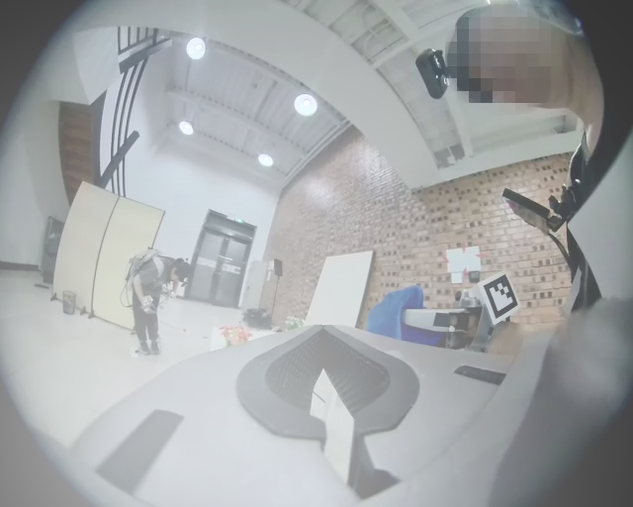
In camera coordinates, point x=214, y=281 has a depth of 4.64m.
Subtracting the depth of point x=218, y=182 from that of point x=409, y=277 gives -3.46m.
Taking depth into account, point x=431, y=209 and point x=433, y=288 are 0.85m apart.
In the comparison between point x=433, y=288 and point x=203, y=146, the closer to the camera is point x=433, y=288.
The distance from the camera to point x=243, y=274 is 5.30m.
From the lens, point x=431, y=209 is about 1.39m away.
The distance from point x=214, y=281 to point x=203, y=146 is 5.42m.
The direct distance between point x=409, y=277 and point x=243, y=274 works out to 5.50m.
